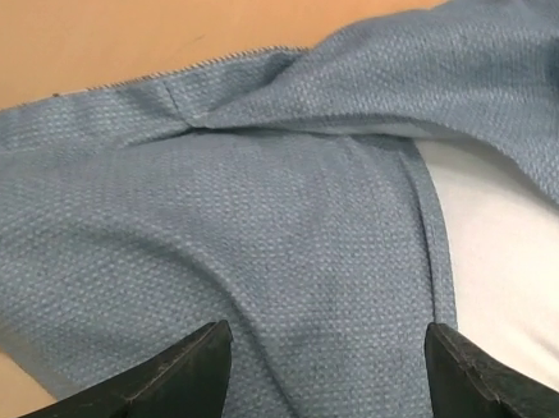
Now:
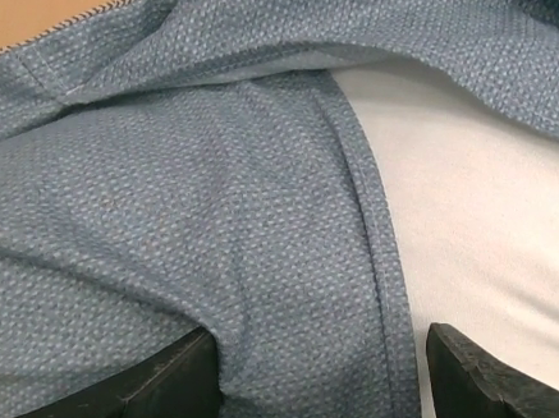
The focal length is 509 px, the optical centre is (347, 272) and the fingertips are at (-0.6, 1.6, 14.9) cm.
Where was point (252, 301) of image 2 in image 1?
[336, 313]
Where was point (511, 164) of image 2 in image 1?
[553, 239]
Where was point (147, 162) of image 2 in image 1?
[263, 186]
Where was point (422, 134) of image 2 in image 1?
[485, 204]
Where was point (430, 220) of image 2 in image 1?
[483, 274]
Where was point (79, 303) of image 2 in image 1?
[190, 287]
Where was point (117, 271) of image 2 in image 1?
[223, 266]
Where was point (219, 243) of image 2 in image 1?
[316, 261]
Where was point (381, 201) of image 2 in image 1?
[446, 252]
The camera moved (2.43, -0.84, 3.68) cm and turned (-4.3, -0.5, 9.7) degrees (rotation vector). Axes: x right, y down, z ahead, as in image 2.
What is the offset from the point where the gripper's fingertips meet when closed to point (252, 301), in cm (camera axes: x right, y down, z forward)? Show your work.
In image 1: (336, 313)
Lens distortion: small
With the camera's turn undone = (336, 313) rotated by (4.3, 0.5, -9.7) degrees = (344, 276)
Parallax in x = 344 - 252 = 92 px
Pixels from centre = 344 - 347 = -3 px
Depth = (focal length * move right - pixels from centre * move ahead) / parallax = (509 * 2.43 - (-3) * 3.68) / 92 = (1236.87 - (-11.04)) / 92 = 1247.91 / 92 = 13.6 cm
Right of the camera = (x - centre x) * depth / focal length = (252 - 347) * 13.6 / 509 = -2.5 cm
Down from the camera = (y - centre y) * depth / focal length = (301 - 272) * 13.6 / 509 = 0.8 cm
Offset = (right, down, depth) - fingertips = (-2.5, 0.8, 13.6) - (-0.6, 1.6, 14.9) = (-1.9, -0.8, -1.3) cm
Between the fingers? maybe
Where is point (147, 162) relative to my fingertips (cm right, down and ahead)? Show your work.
In image 1: (263, 186)
Lens distortion: small
With the camera's turn undone = (263, 186) rotated by (4.3, 0.5, -9.7) degrees = (250, 162)
Parallax in x = 250 - 147 = 103 px
Pixels from centre = 250 - 347 = -97 px
Depth = (focal length * move right - pixels from centre * move ahead) / parallax = (509 * 2.43 - (-97) * 3.68) / 103 = (1236.87 - (-356.96)) / 103 = 1593.83 / 103 = 15.5 cm
Right of the camera = (x - centre x) * depth / focal length = (147 - 347) * 15.5 / 509 = -6.1 cm
Down from the camera = (y - centre y) * depth / focal length = (162 - 272) * 15.5 / 509 = -3.3 cm
Offset = (right, down, depth) - fingertips = (-6.1, -3.3, 15.5) - (-0.6, 1.6, 14.9) = (-5.5, -4.9, 0.6) cm
Between the fingers? no
